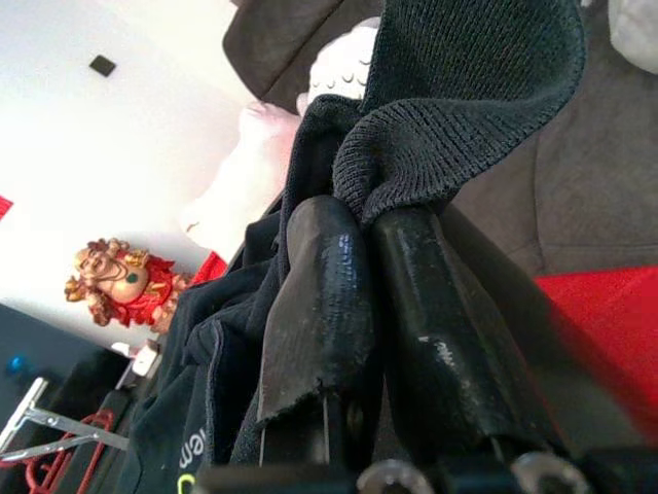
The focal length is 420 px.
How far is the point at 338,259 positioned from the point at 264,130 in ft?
3.104

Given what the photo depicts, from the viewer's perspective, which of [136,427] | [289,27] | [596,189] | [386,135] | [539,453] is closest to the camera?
[539,453]

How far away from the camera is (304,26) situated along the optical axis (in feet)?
3.310

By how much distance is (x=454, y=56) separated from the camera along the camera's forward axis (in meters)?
0.092

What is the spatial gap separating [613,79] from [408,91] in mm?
520

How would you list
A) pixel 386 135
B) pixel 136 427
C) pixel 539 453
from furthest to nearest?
pixel 136 427 > pixel 386 135 > pixel 539 453

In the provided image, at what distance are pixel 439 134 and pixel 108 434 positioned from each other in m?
1.009

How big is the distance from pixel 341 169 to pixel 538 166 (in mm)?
530

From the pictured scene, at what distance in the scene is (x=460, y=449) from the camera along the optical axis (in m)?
0.067

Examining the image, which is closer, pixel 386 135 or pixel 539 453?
pixel 539 453

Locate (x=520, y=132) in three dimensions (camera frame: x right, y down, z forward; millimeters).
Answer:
(34, -19, 75)

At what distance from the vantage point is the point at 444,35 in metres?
0.093

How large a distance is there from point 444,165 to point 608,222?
0.428 meters

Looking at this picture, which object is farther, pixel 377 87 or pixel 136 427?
pixel 136 427

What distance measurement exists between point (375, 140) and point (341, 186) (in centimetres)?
1.2

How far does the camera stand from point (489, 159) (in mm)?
76

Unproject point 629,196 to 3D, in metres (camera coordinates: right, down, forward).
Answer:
(0.297, -0.044, 0.413)

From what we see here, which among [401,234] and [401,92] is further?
[401,92]

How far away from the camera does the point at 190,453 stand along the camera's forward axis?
0.221 metres

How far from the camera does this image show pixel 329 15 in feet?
3.144

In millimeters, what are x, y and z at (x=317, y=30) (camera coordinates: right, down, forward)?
(-31, -508, 1006)

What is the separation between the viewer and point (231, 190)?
0.916 metres

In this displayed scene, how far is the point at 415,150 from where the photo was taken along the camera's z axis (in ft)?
0.265
